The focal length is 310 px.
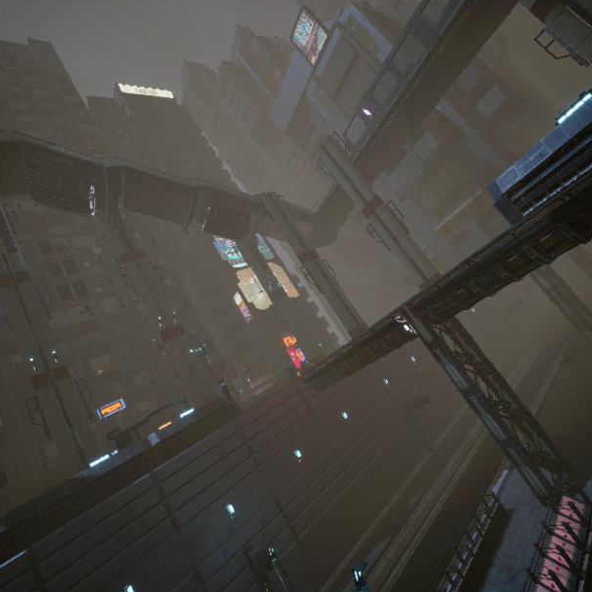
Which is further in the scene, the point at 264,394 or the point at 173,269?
the point at 173,269

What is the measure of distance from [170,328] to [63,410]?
9990 mm

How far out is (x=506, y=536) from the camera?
595 inches

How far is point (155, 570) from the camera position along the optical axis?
56.0 ft

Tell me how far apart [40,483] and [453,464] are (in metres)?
32.7

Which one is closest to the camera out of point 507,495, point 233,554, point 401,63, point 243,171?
point 507,495

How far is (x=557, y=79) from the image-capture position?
71736 mm

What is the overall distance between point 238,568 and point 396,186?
39.2 meters

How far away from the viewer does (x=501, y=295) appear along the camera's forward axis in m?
52.5

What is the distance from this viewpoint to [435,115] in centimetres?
3631

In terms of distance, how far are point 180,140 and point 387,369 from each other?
49.3 m

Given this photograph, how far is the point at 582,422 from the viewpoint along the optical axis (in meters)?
19.7

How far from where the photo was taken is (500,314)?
159 ft

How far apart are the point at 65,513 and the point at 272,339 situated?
25740 millimetres

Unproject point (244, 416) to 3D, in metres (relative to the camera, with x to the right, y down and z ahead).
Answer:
(-3.89, 9.09, 23.31)

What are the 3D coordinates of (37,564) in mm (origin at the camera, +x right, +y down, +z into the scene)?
(-12896, 13387, 15366)

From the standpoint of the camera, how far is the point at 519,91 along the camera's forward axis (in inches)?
1722

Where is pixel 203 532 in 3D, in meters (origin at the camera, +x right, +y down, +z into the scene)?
(-5.66, 14.48, 18.86)

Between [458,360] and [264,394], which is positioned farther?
[264,394]

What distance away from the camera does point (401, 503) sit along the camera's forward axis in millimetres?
23590

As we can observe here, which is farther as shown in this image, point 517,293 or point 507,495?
point 517,293

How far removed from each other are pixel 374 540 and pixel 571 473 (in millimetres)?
12784

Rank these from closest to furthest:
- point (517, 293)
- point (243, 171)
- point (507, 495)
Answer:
point (507, 495)
point (517, 293)
point (243, 171)
